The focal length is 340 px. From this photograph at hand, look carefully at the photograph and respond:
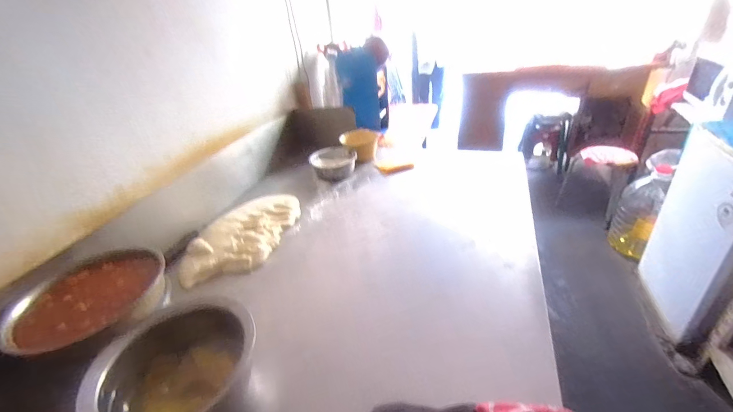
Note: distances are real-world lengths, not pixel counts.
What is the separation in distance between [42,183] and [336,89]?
121.1 cm

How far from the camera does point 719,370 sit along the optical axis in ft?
4.192

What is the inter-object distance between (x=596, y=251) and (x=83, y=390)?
2.242m

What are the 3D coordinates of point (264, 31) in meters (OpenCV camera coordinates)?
(-0.416, -0.715, 1.384)

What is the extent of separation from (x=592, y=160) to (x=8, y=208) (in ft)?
8.903

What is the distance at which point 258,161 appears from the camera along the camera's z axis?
1.401 m

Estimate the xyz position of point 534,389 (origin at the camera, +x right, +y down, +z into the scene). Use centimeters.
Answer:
(28.3, 30.9, 56.9)

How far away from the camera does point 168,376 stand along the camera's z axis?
1.992 feet

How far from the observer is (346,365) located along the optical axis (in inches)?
27.74

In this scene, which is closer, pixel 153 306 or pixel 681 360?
pixel 153 306

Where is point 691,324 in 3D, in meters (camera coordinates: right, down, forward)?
(1.307, 0.477, 1.359)

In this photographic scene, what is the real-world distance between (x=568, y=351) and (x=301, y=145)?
1534 mm

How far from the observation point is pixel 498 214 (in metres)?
1.021

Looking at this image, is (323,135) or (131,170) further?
(323,135)

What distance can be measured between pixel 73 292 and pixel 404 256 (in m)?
0.719

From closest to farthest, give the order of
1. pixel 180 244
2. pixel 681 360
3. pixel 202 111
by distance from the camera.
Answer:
pixel 180 244
pixel 202 111
pixel 681 360

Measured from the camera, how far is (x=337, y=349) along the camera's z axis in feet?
2.389

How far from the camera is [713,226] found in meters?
1.291

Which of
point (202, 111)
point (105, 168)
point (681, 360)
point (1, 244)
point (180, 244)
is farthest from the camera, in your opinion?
point (681, 360)

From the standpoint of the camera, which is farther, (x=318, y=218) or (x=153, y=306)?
(x=318, y=218)

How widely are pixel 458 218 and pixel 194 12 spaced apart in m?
1.077

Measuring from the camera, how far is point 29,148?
70.4 cm

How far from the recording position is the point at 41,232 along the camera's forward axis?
71.9 cm
